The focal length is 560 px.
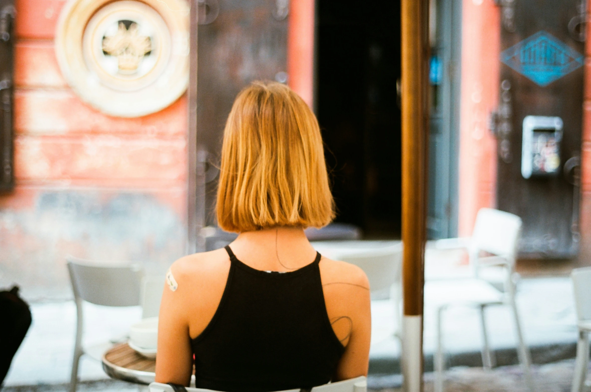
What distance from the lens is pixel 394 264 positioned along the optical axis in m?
2.52

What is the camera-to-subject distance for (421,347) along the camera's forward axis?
1229 mm

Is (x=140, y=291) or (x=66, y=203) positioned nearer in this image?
(x=140, y=291)

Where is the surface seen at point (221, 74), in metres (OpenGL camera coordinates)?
(-0.56, 0.92, -4.22)

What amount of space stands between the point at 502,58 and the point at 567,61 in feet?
1.97

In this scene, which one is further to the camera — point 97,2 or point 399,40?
point 399,40

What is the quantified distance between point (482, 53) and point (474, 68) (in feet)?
0.43

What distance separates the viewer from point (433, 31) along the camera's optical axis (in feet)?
16.2

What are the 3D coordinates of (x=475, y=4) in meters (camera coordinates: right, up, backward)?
(1.47, 1.56, -4.55)

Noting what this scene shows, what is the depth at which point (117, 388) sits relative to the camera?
2961 millimetres

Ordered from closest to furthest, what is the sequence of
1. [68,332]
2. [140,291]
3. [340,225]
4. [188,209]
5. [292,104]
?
[292,104]
[140,291]
[68,332]
[188,209]
[340,225]

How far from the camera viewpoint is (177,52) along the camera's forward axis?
4.26 m

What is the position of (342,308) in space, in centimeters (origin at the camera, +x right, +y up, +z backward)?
(11, -25, -124)

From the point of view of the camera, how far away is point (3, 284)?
4145mm

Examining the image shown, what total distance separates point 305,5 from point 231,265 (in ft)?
11.7

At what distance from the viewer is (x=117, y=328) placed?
12.0ft

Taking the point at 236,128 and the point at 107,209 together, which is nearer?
the point at 236,128

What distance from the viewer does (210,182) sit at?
14.0 ft

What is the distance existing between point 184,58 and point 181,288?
3.36 m

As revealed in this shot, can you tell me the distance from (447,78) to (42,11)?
3.21 meters

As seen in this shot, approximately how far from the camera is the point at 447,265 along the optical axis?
464 cm

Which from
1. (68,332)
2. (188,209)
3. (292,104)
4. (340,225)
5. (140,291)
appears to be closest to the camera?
(292,104)

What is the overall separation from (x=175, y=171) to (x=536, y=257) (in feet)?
9.91
